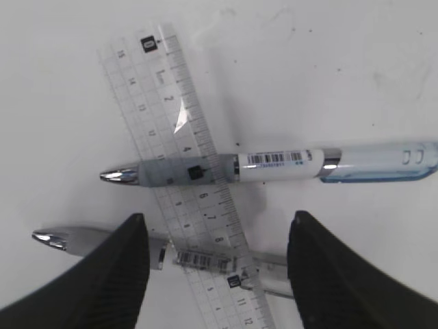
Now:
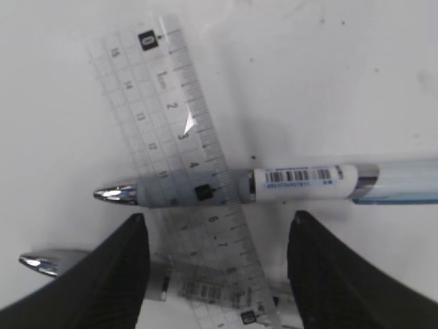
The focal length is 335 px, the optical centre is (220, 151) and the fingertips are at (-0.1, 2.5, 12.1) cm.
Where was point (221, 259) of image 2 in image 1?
[210, 230]
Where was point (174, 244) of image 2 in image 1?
[170, 217]
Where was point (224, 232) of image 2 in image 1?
[212, 207]
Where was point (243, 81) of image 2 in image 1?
[228, 78]
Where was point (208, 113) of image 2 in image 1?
[199, 105]
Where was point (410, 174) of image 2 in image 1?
[368, 156]
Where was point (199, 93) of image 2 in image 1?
[191, 88]
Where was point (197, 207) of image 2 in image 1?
[190, 185]
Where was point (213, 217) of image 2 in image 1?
[203, 194]
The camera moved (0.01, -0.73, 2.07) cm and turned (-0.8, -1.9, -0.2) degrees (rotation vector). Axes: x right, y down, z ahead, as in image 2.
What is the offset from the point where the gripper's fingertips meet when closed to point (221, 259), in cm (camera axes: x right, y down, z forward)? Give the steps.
Match in image 1: (210, 230)
Lens distortion: small
Corrected for the turn = (210, 230) rotated by (0.8, 1.9, 0.2) degrees = (221, 225)
Disparity in y = 225 − 259 = -34 px
Pixels from centre = 225 − 151 = 74 px
Depth = (focal length × move down − pixels from centre × move ahead) ÷ disparity = (335 × (-0.73) − 74 × 2.07) ÷ (-34) = (-244.55 − 153.18) ÷ (-34) = -397.73 ÷ (-34) = 11.7 cm
Right of the camera = (x − centre x) × depth ÷ focal length = (221 − 220) × 11.7 ÷ 335 = 0.0 cm
Down from the camera = (y − centre y) × depth ÷ focal length = (259 − 151) × 11.7 ÷ 335 = 3.8 cm
Offset = (right, down, depth) − fingertips = (0.0, 3.8, 11.7) − (-0.1, 2.5, 12.1) = (0.1, 1.3, -0.4) cm
Between the fingers? yes
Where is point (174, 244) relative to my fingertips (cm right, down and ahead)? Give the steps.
Match in image 1: (170, 217)
Lens distortion: small
Corrected for the turn = (170, 217) rotated by (0.8, 1.9, 0.2) degrees = (181, 212)
Disparity in y = 212 − 244 = -32 px
Pixels from centre = 212 − 151 = 61 px
Depth = (focal length × move down − pixels from centre × move ahead) ÷ disparity = (335 × (-0.73) − 61 × 2.07) ÷ (-32) = (-244.55 − 126.27) ÷ (-32) = -370.82 ÷ (-32) = 11.6 cm
Right of the camera = (x − centre x) × depth ÷ focal length = (174 − 220) × 11.6 ÷ 335 = -1.6 cm
Down from the camera = (y − centre y) × depth ÷ focal length = (244 − 151) × 11.6 ÷ 335 = 3.2 cm
Offset = (right, down, depth) − fingertips = (-1.6, 3.2, 11.6) − (-0.1, 2.5, 12.1) = (-1.5, 0.7, -0.5) cm
Between the fingers? yes
